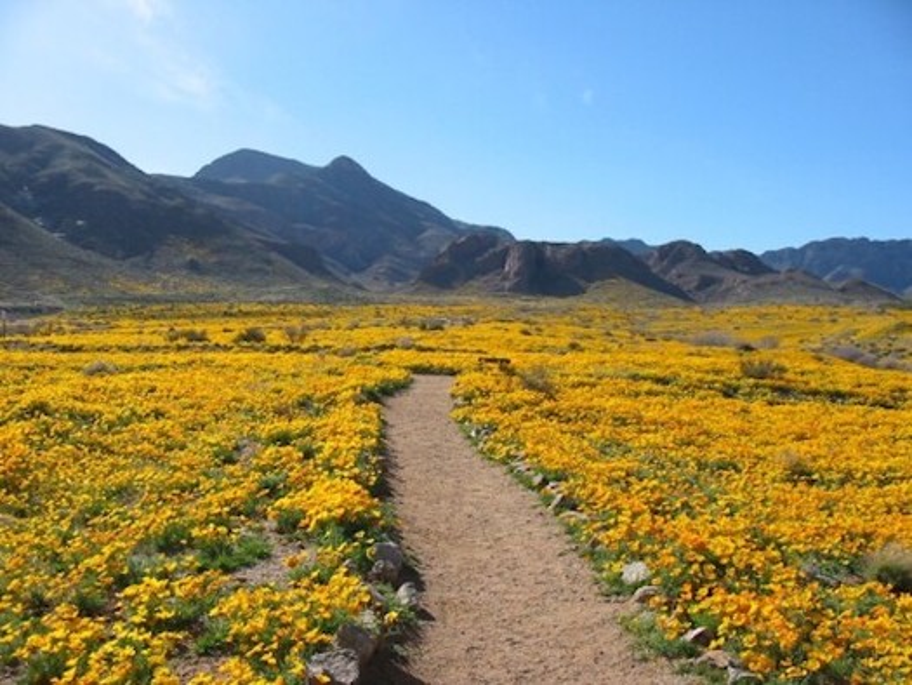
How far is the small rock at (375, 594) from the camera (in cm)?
1081.6
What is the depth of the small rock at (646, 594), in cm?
1146.9
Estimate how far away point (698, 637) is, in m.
10.15
